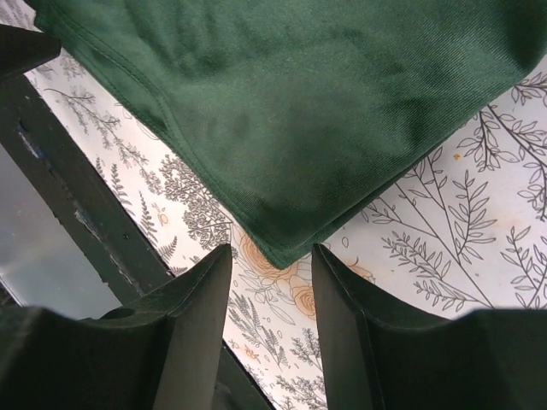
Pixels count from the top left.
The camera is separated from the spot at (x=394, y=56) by 11.9 cm.
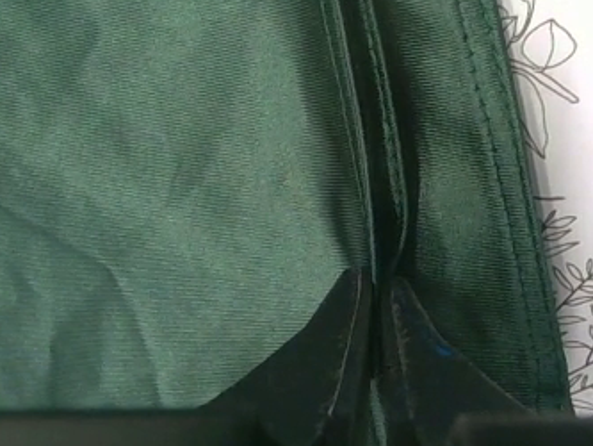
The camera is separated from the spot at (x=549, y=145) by 13.2 cm.
